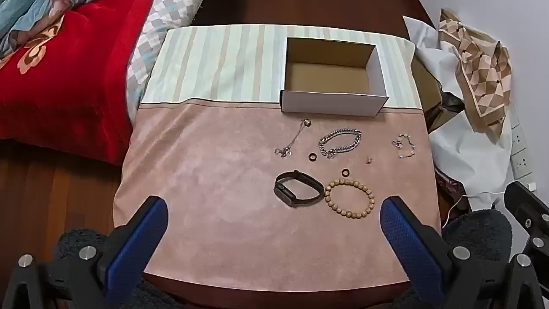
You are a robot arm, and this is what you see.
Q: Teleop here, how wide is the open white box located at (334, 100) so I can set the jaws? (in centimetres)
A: 18.7 centimetres.
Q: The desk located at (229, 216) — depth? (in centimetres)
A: 37.5 centimetres.
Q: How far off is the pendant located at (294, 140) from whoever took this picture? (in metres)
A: 0.431 metres.
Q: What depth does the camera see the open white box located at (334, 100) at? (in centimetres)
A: 41.0 centimetres.
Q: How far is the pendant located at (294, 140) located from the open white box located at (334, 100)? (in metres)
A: 0.094 metres.
